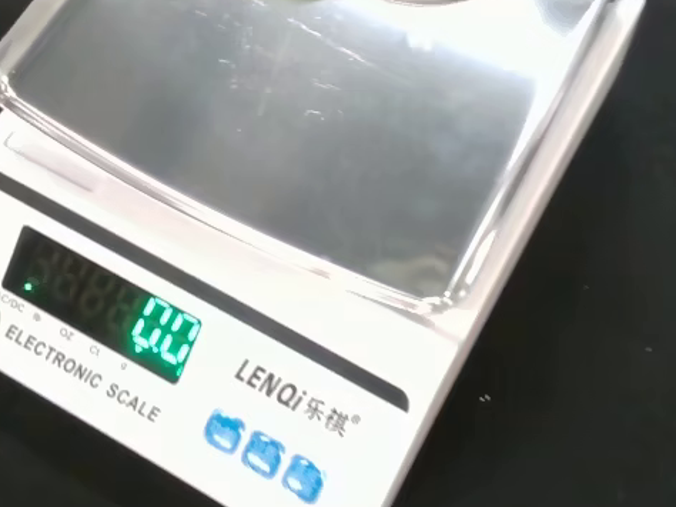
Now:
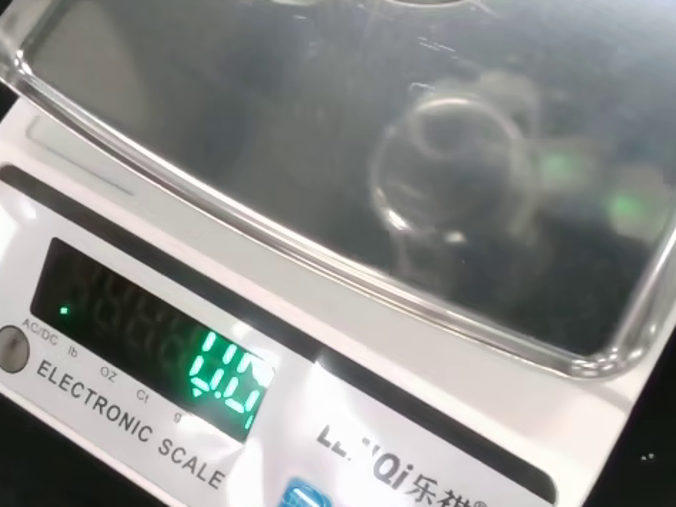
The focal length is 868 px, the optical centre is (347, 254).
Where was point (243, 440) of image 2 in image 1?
[175, 383]
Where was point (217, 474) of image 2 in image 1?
[154, 410]
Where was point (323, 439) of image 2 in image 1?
[239, 375]
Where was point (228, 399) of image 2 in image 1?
[164, 352]
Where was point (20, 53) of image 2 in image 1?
[6, 80]
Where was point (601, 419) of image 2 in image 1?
[439, 348]
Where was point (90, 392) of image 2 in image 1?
[50, 349]
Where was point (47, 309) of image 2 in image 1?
[16, 283]
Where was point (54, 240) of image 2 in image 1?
[24, 227]
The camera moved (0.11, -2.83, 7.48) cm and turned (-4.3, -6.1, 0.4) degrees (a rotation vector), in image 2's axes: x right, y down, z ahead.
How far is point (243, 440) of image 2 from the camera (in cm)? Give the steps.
Same point in image 1: (175, 383)
Lens distortion: small
Corrected for the turn = (175, 383) rotated by (4.3, 6.1, -0.4) degrees = (271, 316)
Shift in y = 316 - 440 = -124 px
Pixels from centre = 316 - 254 = 62 px
Depth = (focal length · move down - pixels from centre · move ahead) / shift = (868 · (-2.83) - 62 · 7.48) / (-124) = (-2456.44 - 463.76) / (-124) = -2920.2 / (-124) = 23.5 cm
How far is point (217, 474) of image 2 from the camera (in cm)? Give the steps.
Same point in image 1: (154, 410)
Lens distortion: small
Corrected for the turn = (154, 410) rotated by (4.3, 6.1, -0.4) degrees = (251, 342)
Shift in y = 342 - 474 = -132 px
Pixels from centre = 342 - 254 = 88 px
Depth = (focal length · move down - pixels from centre · move ahead) / shift = (868 · (-2.83) - 88 · 7.48) / (-132) = (-2456.44 - 658.24) / (-132) = -3114.68 / (-132) = 23.6 cm
